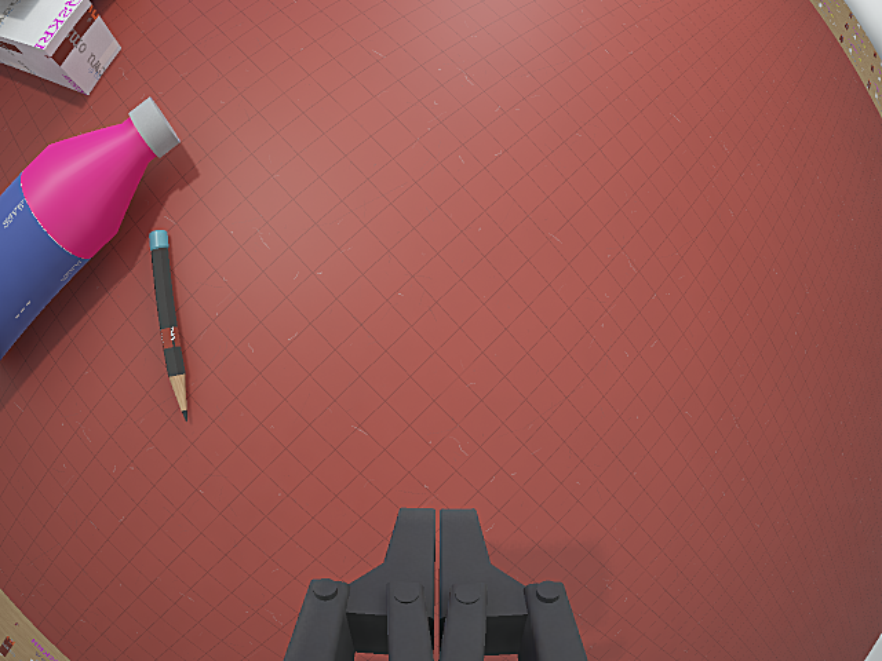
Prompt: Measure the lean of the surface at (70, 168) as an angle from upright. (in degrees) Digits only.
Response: 62

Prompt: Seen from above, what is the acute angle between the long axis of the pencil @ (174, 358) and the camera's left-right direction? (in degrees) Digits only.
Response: 79

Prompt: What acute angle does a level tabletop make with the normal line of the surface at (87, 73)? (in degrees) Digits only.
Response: 0

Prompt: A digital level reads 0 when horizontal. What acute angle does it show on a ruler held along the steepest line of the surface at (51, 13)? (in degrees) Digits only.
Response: 0

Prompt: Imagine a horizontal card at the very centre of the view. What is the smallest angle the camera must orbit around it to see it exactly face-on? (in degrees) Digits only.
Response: 12

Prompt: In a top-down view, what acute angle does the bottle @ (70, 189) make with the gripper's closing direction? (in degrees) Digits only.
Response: 39

